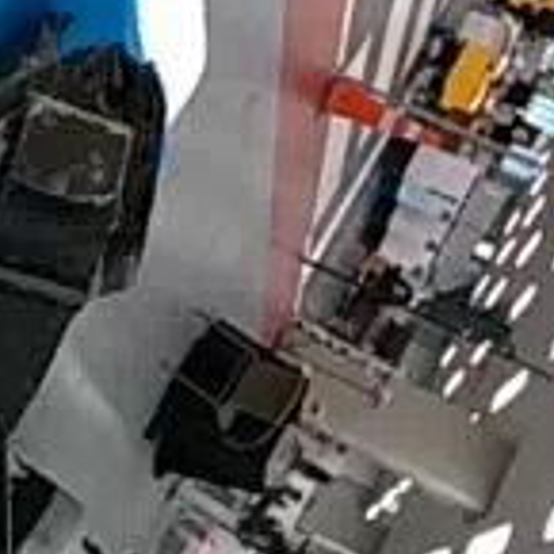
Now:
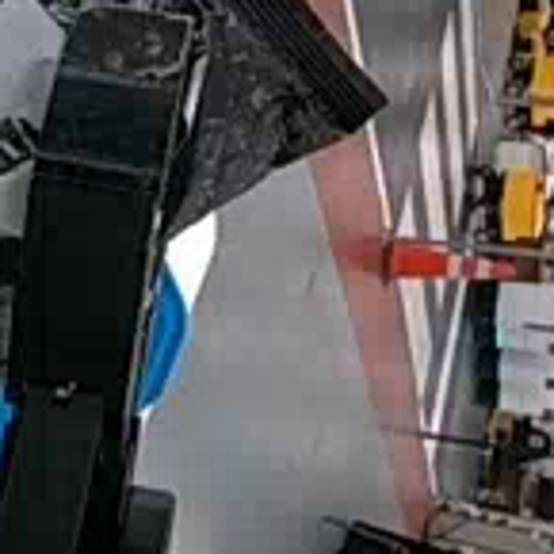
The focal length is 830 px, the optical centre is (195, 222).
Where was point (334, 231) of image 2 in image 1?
[287, 52]
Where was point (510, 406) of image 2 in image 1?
[387, 254]
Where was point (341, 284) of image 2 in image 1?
[278, 104]
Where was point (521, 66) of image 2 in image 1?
out of view
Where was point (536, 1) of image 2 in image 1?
out of view
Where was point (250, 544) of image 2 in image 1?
[122, 316]
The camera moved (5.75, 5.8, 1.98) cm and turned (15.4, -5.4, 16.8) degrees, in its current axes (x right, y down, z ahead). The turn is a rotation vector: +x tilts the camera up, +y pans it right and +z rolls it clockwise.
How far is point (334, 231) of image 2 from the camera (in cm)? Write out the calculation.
Same point in image 1: (287, 52)
Lens distortion: small
Without the rotation = (287, 52) rotated by (-15.4, 5.4, -16.8) degrees = (343, 243)
Disparity in y = 243 - 231 = 12 px
Pixels from centre = 243 - 222 = 21 px
Depth = (focal length * move down - pixels from centre * move ahead) / disparity = (830 * 5.8 - 21 * 1.98) / 12 = (4814 - 41.58) / 12 = 4772.42 / 12 = 397.7 cm
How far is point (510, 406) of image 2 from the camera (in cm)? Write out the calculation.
Same point in image 1: (387, 254)
Lens distortion: small
Without the rotation = (387, 254) rotated by (-15.4, 5.4, -16.8) degrees = (515, 412)
Disparity in y = 412 - 406 = 6 px, too small to triangulate
Estimated depth ≈ 747.1 cm
